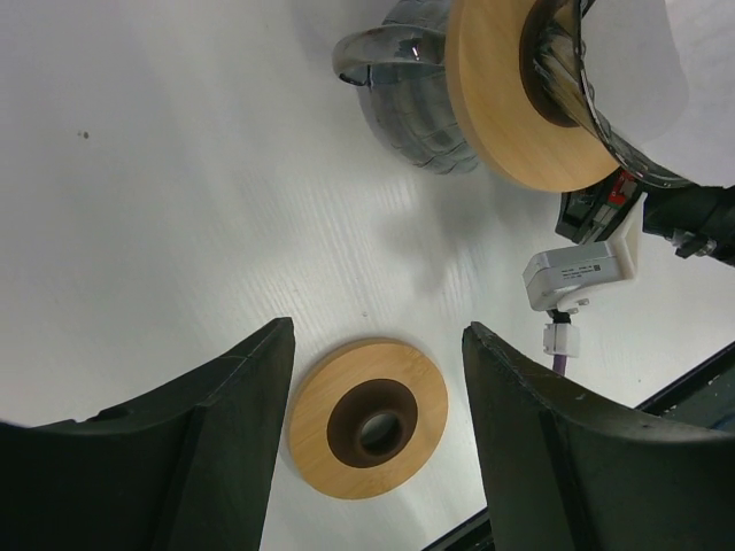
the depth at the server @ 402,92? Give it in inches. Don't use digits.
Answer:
ten inches
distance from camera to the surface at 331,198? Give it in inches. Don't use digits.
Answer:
eleven inches
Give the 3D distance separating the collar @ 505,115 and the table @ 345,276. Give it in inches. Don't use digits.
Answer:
six inches
